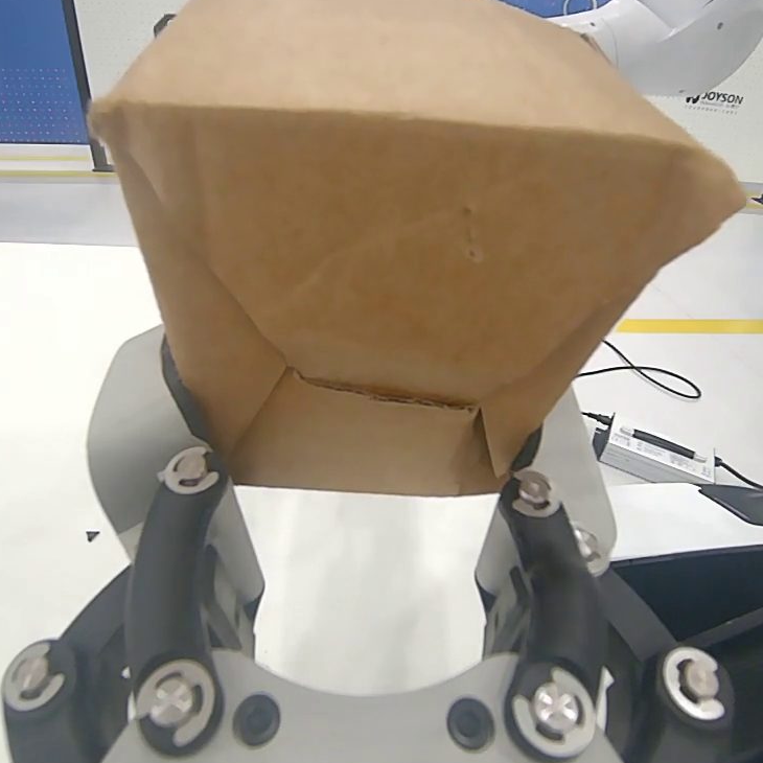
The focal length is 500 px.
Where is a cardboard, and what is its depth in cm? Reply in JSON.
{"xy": [397, 201], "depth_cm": 6.2}
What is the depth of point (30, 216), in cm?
222.0
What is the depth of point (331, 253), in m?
0.07
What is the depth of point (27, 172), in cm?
273.6
